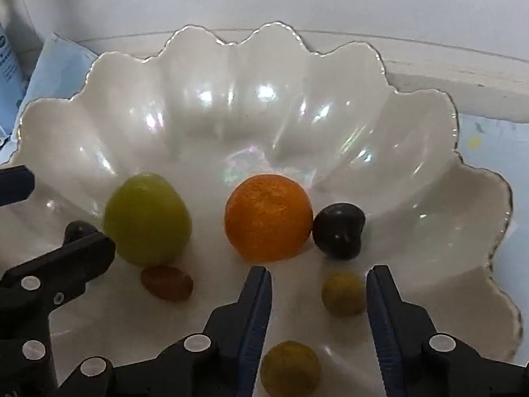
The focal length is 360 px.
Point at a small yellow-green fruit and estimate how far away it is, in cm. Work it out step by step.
Location: (342, 293)
Edge pixels: (343, 272), (343, 318)
Span in the image = 318 - 272 = 46 px
Actual span: about 2.2 cm
Depth = focal length * actual span / span in the image = 360 * 2.2 / 46 = 17.2 cm
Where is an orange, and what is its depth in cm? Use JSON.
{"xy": [268, 217], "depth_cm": 16.7}
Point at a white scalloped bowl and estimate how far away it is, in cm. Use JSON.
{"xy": [256, 83], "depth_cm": 23.0}
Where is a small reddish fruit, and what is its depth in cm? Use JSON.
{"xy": [166, 282], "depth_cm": 16.3}
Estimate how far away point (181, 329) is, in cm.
16.1
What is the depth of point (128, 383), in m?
0.062
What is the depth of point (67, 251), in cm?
10.6
